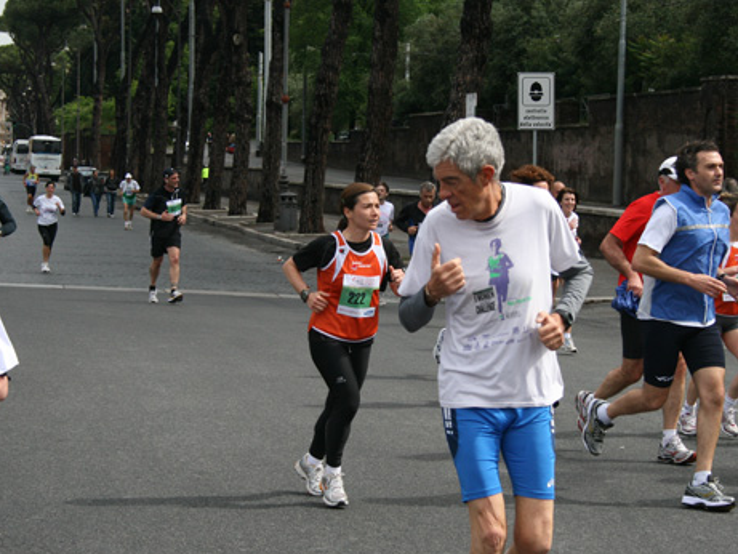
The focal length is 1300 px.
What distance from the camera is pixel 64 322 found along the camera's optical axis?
45.7 ft

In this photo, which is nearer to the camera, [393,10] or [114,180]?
[393,10]

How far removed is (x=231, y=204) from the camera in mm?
38813

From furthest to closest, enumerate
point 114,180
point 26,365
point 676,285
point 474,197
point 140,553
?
point 114,180
point 26,365
point 676,285
point 140,553
point 474,197

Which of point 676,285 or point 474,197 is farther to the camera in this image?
point 676,285

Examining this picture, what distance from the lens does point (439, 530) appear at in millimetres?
6030

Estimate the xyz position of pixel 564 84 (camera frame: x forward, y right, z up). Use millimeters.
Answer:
(49371, 7417, 7326)

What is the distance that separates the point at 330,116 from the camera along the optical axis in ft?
94.0

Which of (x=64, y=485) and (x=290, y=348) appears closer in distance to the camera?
(x=64, y=485)

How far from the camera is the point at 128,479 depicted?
6964 millimetres

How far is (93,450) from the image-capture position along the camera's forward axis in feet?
25.2

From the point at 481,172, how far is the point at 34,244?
76.9 feet

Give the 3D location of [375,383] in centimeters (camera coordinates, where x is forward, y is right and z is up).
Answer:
(1052, 5, -86)

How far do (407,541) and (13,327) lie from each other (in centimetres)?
844

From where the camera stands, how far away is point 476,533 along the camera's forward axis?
165 inches

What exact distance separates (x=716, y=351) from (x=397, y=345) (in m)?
6.80

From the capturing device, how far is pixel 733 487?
7.03 metres

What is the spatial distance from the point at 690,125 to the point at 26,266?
64.5 feet

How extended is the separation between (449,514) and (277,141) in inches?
1115

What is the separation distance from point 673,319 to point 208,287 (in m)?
13.4

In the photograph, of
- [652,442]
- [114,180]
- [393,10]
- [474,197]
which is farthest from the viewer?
[114,180]

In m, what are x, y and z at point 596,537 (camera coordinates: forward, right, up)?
(5.94, 1.04, -1.19)

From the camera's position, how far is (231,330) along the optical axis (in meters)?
13.9
